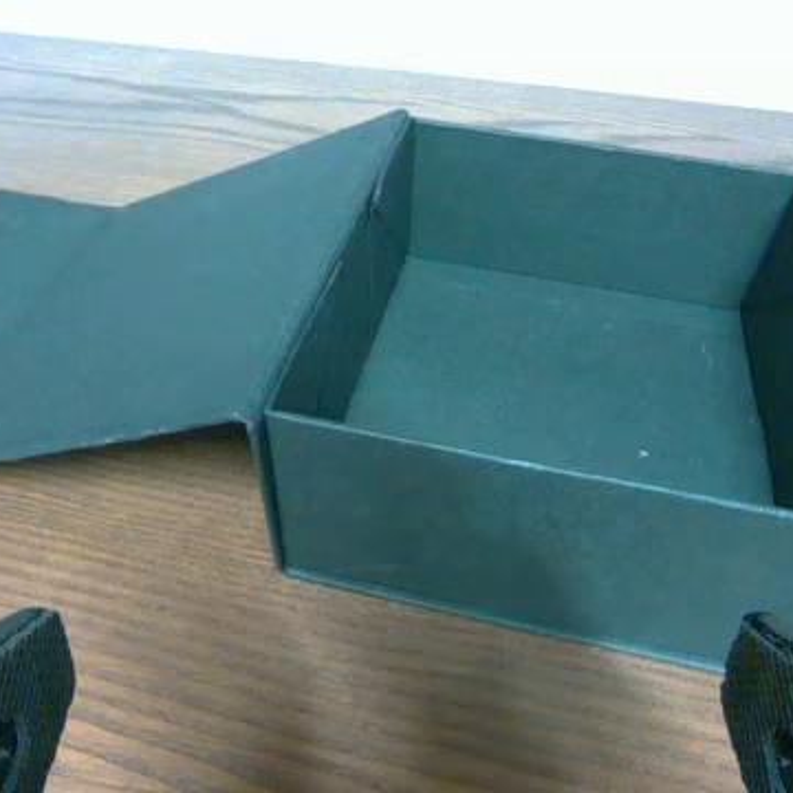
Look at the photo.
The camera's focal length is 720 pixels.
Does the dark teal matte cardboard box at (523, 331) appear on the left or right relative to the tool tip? right
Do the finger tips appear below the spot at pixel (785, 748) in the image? no
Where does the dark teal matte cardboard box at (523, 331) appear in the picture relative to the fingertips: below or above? above
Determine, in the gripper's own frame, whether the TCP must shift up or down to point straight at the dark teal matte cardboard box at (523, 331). down
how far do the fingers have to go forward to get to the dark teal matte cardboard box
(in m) roughly 0.255 meters
